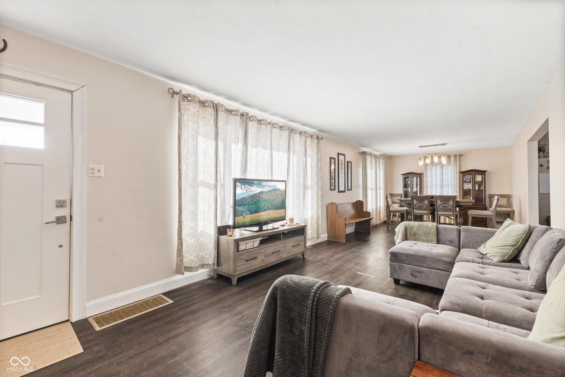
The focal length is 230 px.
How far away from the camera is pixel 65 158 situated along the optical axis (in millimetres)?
2168

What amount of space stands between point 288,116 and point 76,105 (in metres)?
2.95

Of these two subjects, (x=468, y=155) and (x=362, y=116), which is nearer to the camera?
(x=362, y=116)

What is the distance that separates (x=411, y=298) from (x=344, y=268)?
1.08 m

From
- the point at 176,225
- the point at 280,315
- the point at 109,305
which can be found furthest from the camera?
the point at 176,225

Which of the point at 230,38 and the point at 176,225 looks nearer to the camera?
the point at 230,38

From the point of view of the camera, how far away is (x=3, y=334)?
1840mm

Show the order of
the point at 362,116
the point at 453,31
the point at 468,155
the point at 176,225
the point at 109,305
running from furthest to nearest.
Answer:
the point at 468,155
the point at 362,116
the point at 176,225
the point at 109,305
the point at 453,31

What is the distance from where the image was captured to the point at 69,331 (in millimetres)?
1998

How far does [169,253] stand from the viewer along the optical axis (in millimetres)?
2824

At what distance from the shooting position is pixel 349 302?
102 cm

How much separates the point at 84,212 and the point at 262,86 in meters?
2.35

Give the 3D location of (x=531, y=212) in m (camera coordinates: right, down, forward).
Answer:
(4.55, 0.44, 4.29)

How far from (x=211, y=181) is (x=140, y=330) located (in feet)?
5.74

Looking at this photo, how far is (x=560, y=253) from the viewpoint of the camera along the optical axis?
5.33ft

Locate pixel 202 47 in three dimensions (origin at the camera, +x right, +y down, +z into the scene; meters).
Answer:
(-0.73, -1.30, 2.16)

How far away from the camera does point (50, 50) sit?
2082 mm

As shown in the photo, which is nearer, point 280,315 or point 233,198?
point 280,315

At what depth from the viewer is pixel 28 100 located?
2016 millimetres

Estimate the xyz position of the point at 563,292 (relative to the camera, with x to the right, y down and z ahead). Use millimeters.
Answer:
(1274, 472, 1064)

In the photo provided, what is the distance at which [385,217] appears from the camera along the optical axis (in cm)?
872

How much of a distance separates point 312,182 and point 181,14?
377 cm

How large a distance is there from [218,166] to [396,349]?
2.80 m
